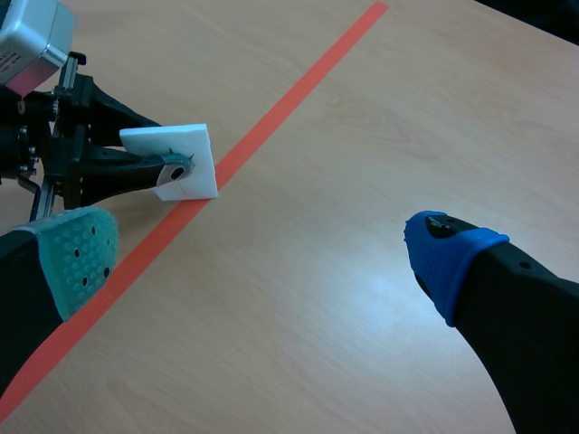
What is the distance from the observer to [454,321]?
0.093m

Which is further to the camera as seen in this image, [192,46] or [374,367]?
[192,46]

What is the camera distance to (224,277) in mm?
293

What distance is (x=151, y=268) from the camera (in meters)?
0.292

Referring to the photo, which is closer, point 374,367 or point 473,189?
point 374,367

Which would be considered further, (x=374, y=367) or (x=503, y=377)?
(x=374, y=367)

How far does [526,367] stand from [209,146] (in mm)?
237

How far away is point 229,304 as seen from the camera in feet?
0.931

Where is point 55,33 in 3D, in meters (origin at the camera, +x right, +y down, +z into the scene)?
(-0.125, -0.095, 0.182)

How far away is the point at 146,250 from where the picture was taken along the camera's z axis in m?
0.299

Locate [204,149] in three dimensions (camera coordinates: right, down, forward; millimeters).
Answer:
(-68, -49, 263)

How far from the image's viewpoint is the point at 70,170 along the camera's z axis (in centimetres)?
20.8

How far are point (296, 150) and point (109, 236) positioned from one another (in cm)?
26.7

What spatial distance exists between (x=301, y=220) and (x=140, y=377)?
6.98 inches

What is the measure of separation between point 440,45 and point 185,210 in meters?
0.378

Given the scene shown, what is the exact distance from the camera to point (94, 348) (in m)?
0.261

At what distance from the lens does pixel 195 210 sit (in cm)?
31.9

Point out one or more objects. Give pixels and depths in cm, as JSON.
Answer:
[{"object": "card", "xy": [180, 149], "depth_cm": 25.8}]
